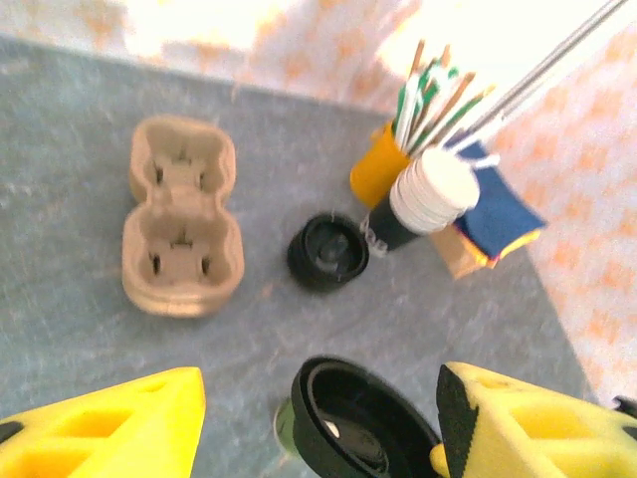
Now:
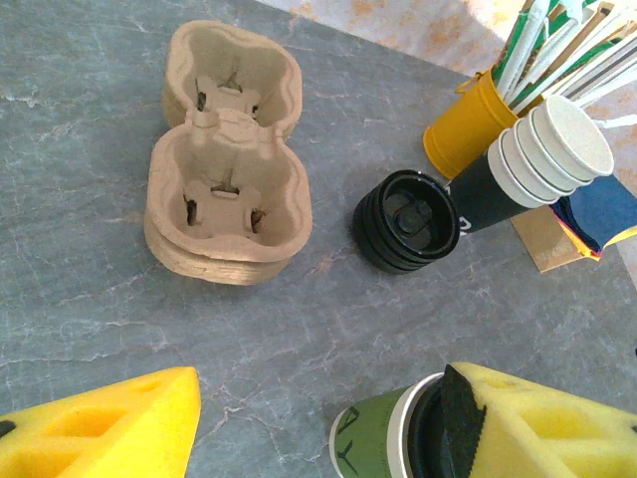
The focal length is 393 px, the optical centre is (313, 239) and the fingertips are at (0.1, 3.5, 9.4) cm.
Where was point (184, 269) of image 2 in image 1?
[153, 309]
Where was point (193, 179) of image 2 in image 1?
[156, 239]
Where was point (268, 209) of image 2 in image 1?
[213, 258]
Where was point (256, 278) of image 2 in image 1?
[206, 310]
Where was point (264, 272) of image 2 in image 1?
[211, 306]
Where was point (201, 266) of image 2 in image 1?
[164, 306]
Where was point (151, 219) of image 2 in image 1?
[126, 275]
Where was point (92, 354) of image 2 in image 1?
[90, 375]
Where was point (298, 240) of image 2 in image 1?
[233, 282]
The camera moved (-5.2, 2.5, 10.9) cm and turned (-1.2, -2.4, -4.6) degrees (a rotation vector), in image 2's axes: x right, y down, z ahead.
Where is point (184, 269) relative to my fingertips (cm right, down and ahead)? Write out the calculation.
Match in image 1: (153, 309)
Lens distortion: small, but the point shifts too little to triangulate reliably
Estimated depth: about 25.3 cm
Right of the camera = (x - centre x) * depth / focal length = (184 - 313) * 25.3 / 393 = -8.3 cm
Down from the camera = (y - centre y) * depth / focal length = (269 - 239) * 25.3 / 393 = 1.9 cm
From the fingertips = (right, down, depth) - fingertips = (-8.3, 1.9, 25.3) - (0.1, 3.5, 9.4) = (-8.4, -1.6, 15.9) cm
Would closing now pinch that exact spot? no
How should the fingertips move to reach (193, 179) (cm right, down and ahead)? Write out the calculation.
Match in image 1: (156, 239)
Lens distortion: small
Without the rotation = (156, 239) rotated by (1.2, 2.4, 4.6) degrees = (176, 219)
Parallax in y = 219 - 179 = 40 px
Pixels from centre = 219 - 239 = -20 px
Depth = (focal length * move down - pixels from centre * move ahead) / parallax = (393 * 2.5 - (-20) * 10.9) / 40 = (982.5 - (-218)) / 40 = 1200.5 / 40 = 30.0 cm
Right of the camera = (x - centre x) * depth / focal length = (193 - 313) * 30.0 / 393 = -9.2 cm
Down from the camera = (y - centre y) * depth / focal length = (179 - 239) * 30.0 / 393 = -4.6 cm
From the fingertips = (right, down, depth) - fingertips = (-9.2, -4.6, 30.0) - (0.1, 3.5, 9.4) = (-9.3, -8.1, 20.6) cm
Would closing now pinch that exact spot? no
